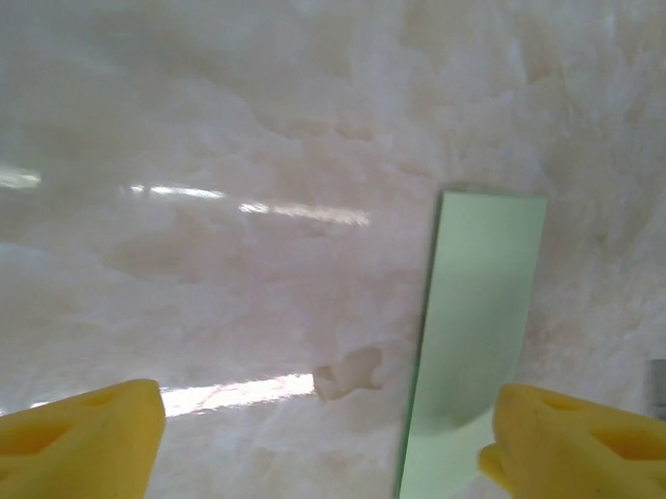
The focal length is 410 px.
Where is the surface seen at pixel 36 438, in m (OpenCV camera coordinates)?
(-0.052, 0.033, 0.072)

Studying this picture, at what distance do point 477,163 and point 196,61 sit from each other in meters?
0.147

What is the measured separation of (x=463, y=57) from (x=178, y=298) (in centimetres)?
17.1

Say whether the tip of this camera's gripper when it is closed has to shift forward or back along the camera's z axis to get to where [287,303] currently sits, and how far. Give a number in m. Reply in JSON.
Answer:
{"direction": "forward", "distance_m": 0.087}

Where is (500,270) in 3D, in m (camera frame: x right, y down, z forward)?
(0.105, 0.011, 0.246)

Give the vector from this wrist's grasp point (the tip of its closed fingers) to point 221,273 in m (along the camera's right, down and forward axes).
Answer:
(-0.043, -0.026, 0.069)

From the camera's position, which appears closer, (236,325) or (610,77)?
(236,325)

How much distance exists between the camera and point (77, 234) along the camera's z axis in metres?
0.136

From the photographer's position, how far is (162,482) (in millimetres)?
172

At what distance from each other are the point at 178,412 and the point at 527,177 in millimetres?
221

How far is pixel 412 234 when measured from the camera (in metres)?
0.206

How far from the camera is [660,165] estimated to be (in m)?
0.313

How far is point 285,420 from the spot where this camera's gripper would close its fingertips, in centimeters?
11.3

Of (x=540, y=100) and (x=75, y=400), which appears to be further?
(x=540, y=100)

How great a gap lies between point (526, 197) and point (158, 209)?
0.204 m

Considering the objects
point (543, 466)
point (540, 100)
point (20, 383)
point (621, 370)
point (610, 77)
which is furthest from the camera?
point (621, 370)

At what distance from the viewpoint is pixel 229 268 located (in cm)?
16.4

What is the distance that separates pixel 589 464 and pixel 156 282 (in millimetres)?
139

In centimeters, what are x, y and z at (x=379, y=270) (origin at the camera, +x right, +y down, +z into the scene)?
(2.6, 0.9, 20.1)

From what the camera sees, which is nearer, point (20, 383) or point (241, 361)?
point (20, 383)

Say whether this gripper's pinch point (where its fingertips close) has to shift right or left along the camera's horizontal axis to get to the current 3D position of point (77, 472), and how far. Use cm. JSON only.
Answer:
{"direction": "left", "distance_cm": 4.0}

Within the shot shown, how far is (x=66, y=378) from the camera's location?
0.145 meters

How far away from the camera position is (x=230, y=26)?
0.470 feet

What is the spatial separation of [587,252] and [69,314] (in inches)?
12.35

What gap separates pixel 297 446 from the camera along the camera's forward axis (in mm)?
201

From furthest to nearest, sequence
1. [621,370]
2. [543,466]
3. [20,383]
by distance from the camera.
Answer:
1. [621,370]
2. [20,383]
3. [543,466]

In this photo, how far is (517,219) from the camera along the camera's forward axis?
0.798ft
